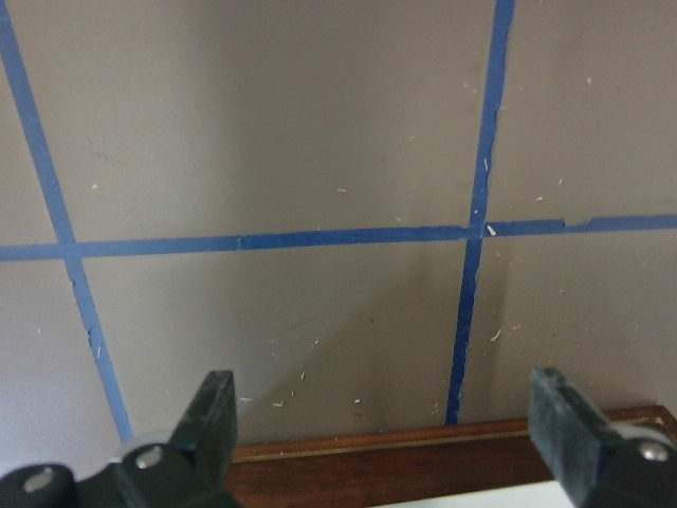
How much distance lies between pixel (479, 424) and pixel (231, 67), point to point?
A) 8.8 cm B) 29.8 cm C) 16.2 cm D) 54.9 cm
B) 29.8 cm

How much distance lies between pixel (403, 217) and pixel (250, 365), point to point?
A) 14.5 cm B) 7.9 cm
A) 14.5 cm

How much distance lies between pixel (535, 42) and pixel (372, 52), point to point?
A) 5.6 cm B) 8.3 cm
B) 8.3 cm

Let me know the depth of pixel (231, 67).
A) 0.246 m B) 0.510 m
A) 0.246 m

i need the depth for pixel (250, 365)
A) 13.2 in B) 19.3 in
A) 13.2 in

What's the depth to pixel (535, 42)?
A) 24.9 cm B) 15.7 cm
A) 24.9 cm

